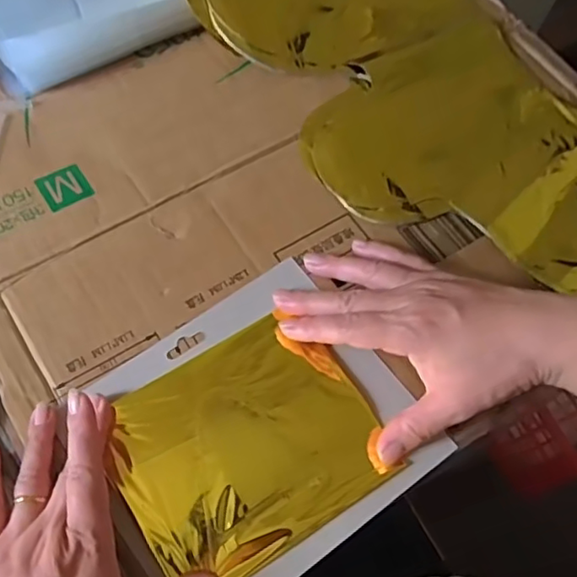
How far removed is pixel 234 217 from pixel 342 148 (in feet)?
0.34

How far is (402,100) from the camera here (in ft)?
1.66

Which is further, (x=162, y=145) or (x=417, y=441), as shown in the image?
(x=162, y=145)

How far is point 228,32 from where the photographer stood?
0.50 m

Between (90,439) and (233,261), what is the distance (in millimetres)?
163

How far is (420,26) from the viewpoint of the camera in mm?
531

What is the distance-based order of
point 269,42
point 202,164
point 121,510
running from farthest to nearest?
point 269,42 > point 202,164 > point 121,510

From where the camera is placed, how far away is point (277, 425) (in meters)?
0.36

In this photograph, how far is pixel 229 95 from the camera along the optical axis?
490mm

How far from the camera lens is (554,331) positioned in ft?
1.12

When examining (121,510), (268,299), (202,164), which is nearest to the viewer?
(121,510)

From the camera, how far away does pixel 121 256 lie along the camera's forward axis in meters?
0.41

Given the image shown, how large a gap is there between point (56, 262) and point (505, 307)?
0.932 ft

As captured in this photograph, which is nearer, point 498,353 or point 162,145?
point 498,353

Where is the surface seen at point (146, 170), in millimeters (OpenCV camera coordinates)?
(-108, -85, 445)

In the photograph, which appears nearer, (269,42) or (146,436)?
(146,436)

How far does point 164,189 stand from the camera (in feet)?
1.44

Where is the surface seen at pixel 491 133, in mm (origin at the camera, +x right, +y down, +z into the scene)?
(155, -118, 510)

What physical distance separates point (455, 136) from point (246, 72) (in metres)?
0.17

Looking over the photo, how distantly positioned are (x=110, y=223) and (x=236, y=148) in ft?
0.37

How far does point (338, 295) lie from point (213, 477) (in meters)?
0.14

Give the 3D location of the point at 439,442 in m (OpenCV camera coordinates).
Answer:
(0.091, 0.097, 0.377)

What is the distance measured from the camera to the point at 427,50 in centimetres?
52.6
